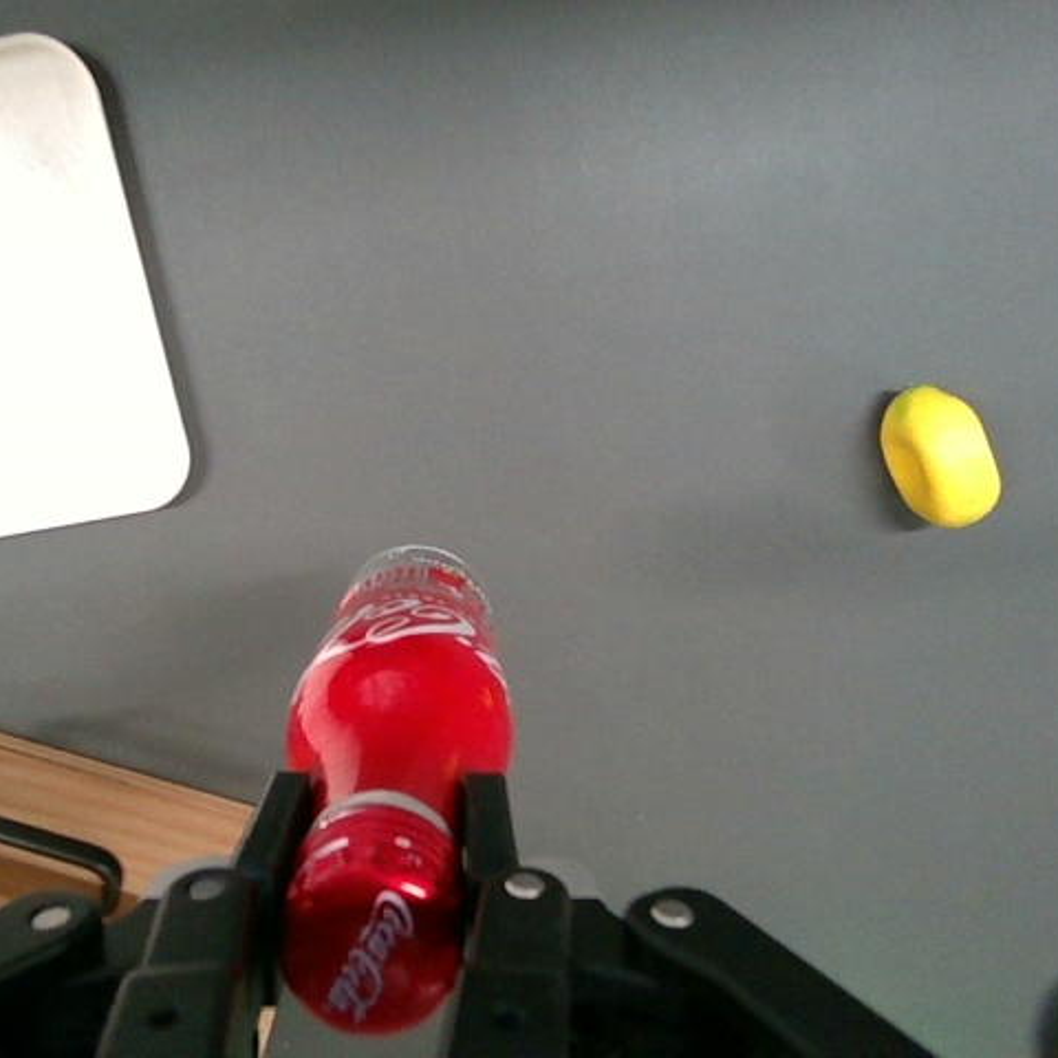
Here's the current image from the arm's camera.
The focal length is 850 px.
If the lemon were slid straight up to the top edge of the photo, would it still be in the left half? no
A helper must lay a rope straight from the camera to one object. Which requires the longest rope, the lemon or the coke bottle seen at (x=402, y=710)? the lemon
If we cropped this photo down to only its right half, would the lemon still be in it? yes
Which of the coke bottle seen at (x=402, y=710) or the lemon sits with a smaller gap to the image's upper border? the lemon
